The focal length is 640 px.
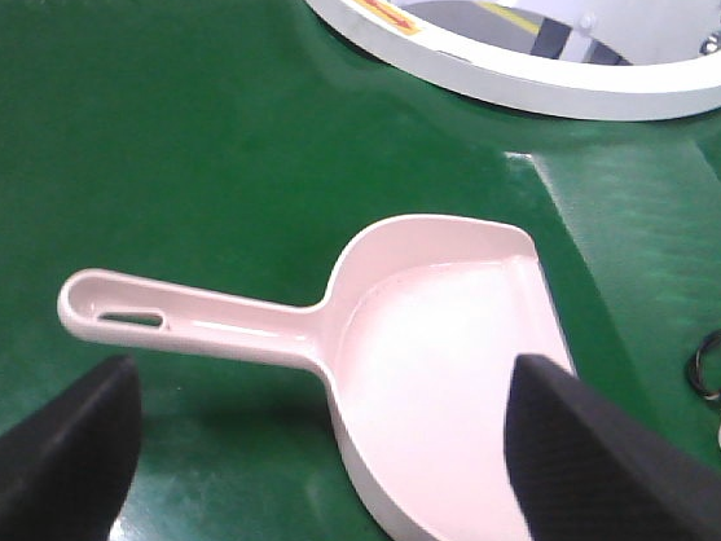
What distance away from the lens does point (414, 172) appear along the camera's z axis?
1.664ft

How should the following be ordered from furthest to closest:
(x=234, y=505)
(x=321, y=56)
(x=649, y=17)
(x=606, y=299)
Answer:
(x=649, y=17) > (x=321, y=56) > (x=606, y=299) > (x=234, y=505)

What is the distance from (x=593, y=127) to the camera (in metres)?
0.575

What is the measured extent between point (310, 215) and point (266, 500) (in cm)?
20.4

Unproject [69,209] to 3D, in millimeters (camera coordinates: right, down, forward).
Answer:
(-201, -42, 433)

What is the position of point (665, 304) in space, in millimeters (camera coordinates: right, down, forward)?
(210, 23, 458)

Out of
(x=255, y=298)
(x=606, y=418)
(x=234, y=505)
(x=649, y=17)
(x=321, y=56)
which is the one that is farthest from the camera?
(x=649, y=17)

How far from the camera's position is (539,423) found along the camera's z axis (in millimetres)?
106

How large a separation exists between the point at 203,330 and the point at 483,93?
373 millimetres

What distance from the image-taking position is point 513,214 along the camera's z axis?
49.3 cm

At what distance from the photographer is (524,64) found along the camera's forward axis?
0.558 metres

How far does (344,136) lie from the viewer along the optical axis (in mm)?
524

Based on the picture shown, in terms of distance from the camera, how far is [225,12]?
619mm

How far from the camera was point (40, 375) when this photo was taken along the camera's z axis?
354 mm

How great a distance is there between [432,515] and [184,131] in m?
0.337

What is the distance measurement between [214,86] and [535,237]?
0.971 ft

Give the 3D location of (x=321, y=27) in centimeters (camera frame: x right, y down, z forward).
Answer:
(-3.8, -24.0, 62.2)

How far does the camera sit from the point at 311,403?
0.368m

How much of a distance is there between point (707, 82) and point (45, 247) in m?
0.566

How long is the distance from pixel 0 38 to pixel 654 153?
57.9 cm

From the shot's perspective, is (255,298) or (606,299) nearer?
(255,298)

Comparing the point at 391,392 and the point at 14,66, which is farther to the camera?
the point at 14,66

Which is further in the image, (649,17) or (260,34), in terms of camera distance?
(649,17)
